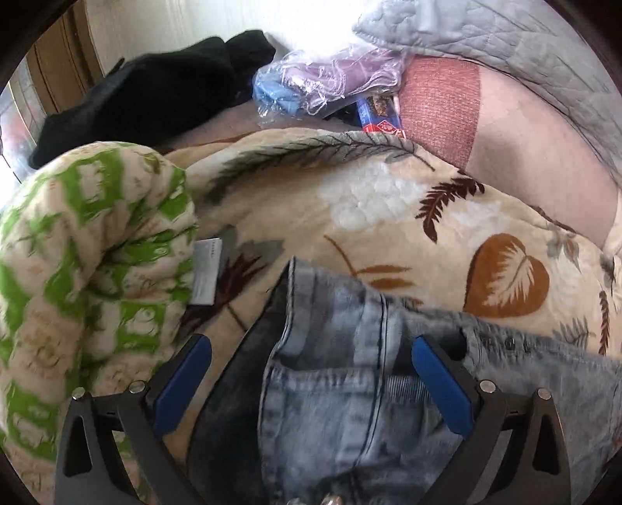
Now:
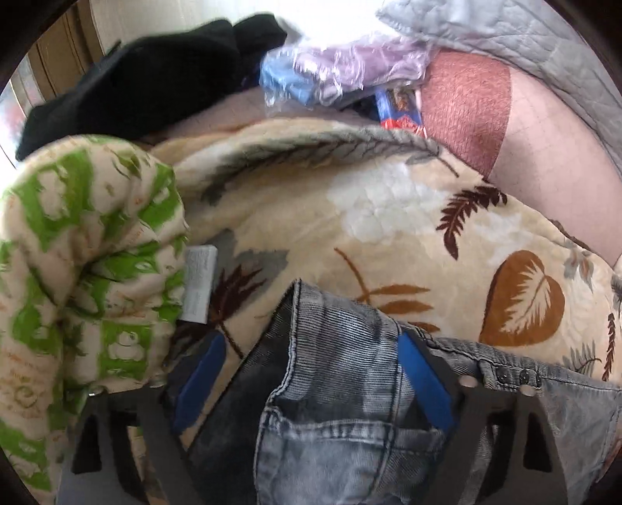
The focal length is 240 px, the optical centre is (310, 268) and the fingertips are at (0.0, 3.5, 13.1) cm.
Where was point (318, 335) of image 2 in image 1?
[311, 298]
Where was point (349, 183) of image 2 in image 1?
[335, 181]
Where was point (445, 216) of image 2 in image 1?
[423, 206]
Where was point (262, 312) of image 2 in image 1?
[263, 289]
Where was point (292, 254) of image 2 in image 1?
[287, 242]
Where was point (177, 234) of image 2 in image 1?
[189, 224]
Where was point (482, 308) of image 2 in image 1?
[463, 284]
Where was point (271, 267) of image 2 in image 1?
[269, 254]
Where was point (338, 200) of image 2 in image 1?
[326, 195]
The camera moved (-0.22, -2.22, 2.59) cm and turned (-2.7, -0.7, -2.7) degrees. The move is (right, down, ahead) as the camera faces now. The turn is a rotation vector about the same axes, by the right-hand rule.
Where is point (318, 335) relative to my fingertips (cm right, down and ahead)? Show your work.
In image 1: (311, 298)
Lens distortion: small
With the camera's turn undone = (311, 298) rotated by (2.7, 0.7, 2.7) degrees = (313, 287)
Parallax in y = 287 - 335 = -48 px
Pixels from centre = 287 - 268 = 19 px
Depth = (focal length · move down - pixels from centre · move ahead) / parallax = (240 · (-2.22) - 19 · 2.59) / (-48) = (-532.8 - 49.21) / (-48) = -582.01 / (-48) = 12.1 cm
Right of the camera = (x - centre x) · depth / focal length = (318 - 310) · 12.1 / 240 = 0.4 cm
Down from the camera = (y - centre y) · depth / focal length = (335 - 268) · 12.1 / 240 = 3.4 cm
From the fingertips = (right, down, depth) - fingertips = (0.4, 3.4, 12.1) - (0.0, 3.5, 13.1) = (0.4, -0.1, -1.0) cm
Would closing now pinch that exact spot? yes
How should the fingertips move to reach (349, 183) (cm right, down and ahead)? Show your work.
In image 1: (335, 181)
Lens distortion: small
With the camera's turn undone = (335, 181) rotated by (2.7, 0.7, 2.7) degrees = (343, 169)
Parallax in y = 169 - 183 = -14 px
Pixels from centre = 169 - 268 = -99 px
Depth = (focal length · move down - pixels from centre · move ahead) / parallax = (240 · (-2.22) - (-99) · 2.59) / (-14) = (-532.8 - (-256.41)) / (-14) = -276.39 / (-14) = 19.7 cm
Right of the camera ≈ 3.4 cm
Down from the camera ≈ -7.4 cm
From the fingertips = (right, down, depth) - fingertips = (3.4, -7.4, 19.7) - (0.0, 3.5, 13.1) = (3.4, -10.9, 6.6) cm
Would closing now pinch that exact spot? no
